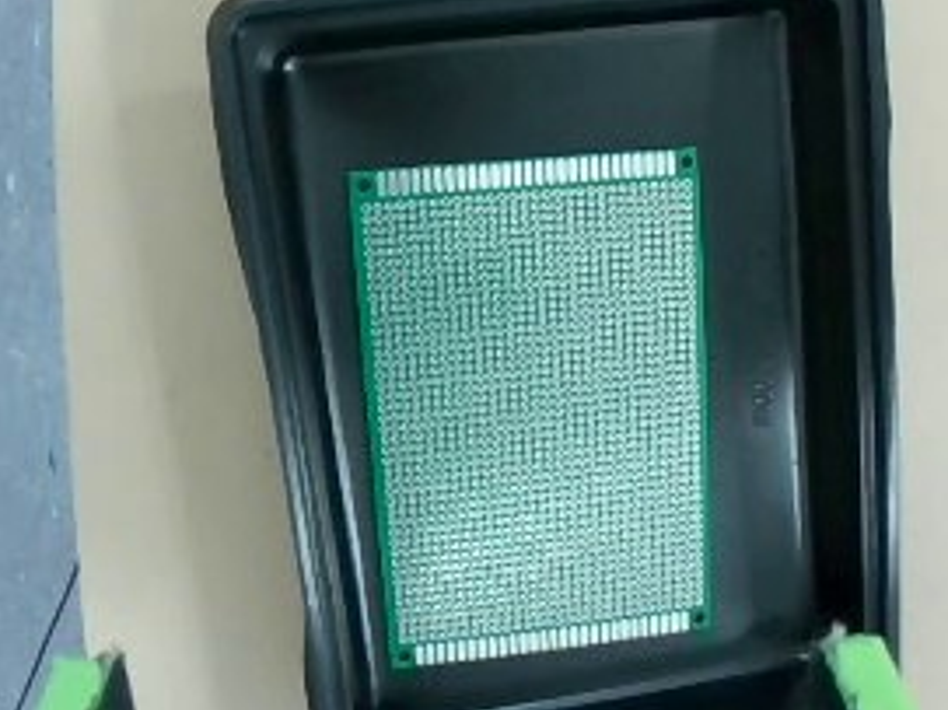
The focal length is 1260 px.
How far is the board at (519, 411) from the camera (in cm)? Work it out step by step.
Actual span ≈ 7.8 cm
Endpoints: (368, 421), (703, 399)
Span in pixels = √((703 - 368)² + (421 - 399)²) = 336 px
Distance from the camera = focal length × actual span / span in pixels = 1260 × 7.8 / 336 = 29.2 cm
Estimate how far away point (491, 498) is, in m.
0.29
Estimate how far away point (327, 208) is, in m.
0.27
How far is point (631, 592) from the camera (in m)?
0.30
